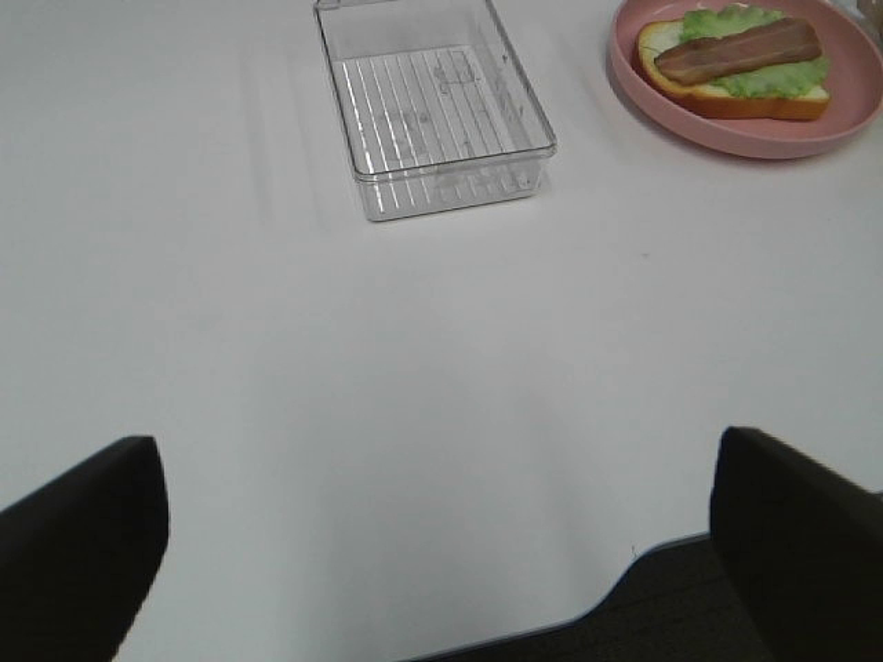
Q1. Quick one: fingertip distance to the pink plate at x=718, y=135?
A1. The fingertips are 44.4 centimeters from the pink plate at x=718, y=135.

